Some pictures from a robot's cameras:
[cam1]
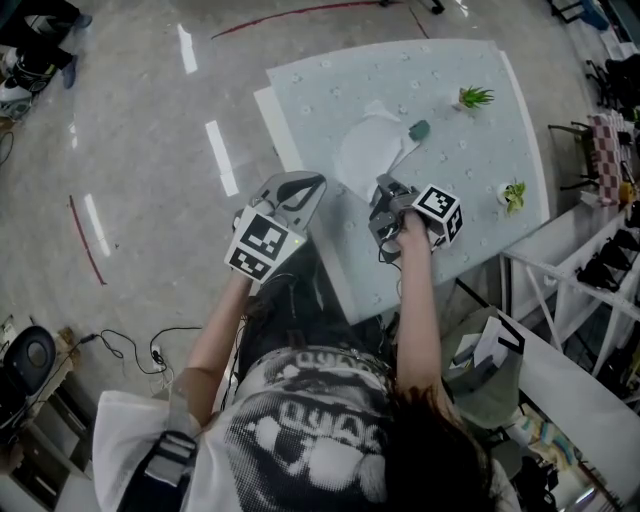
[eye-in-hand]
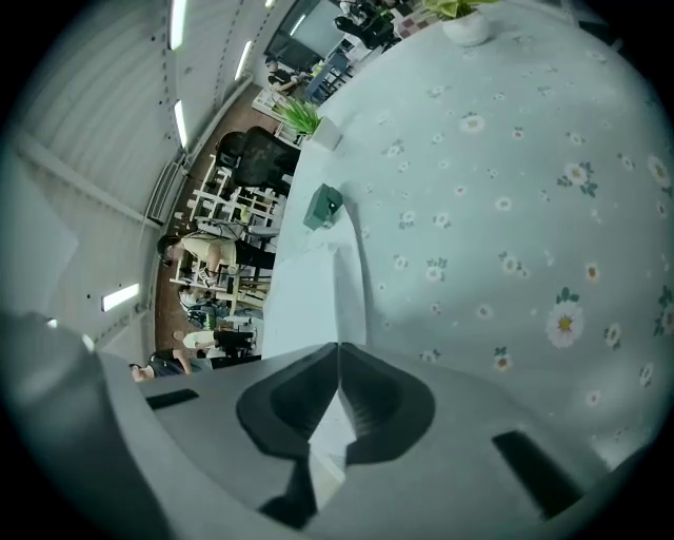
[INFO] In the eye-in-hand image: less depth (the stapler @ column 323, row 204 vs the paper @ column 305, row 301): the stapler
